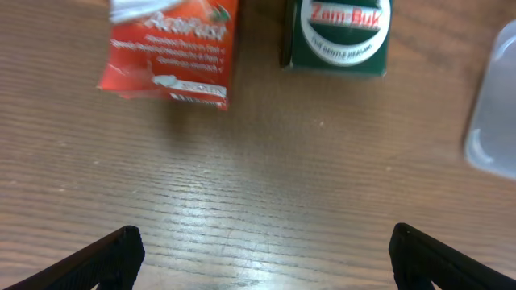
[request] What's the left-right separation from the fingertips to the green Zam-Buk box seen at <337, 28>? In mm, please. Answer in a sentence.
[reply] Measured left/right from the fingertips, the green Zam-Buk box seen at <337, 28> sits 47 mm to the right.
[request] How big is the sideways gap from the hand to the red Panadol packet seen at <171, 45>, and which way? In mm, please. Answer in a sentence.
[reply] With respect to the gripper tips, the lateral displacement of the red Panadol packet seen at <171, 45> is 46 mm to the left.
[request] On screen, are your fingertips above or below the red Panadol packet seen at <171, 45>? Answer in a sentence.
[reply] The fingertips appear below the red Panadol packet seen at <171, 45> in the image.
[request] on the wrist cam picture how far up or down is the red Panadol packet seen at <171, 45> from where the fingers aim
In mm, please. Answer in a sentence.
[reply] In the gripper frame, the vertical correction needed to align with the red Panadol packet seen at <171, 45> is 59 mm up.
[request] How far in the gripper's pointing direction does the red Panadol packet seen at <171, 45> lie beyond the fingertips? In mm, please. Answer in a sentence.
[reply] Ignoring sideways offset, the red Panadol packet seen at <171, 45> is ahead of the fingertips along the gripper's axis by 74 mm.
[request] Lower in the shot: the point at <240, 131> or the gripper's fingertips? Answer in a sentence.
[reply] In the shot, the gripper's fingertips appear lower than the point at <240, 131>.
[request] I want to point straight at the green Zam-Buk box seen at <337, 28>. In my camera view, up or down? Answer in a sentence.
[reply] To be aimed dead at the green Zam-Buk box seen at <337, 28>, I should move in my camera view up.
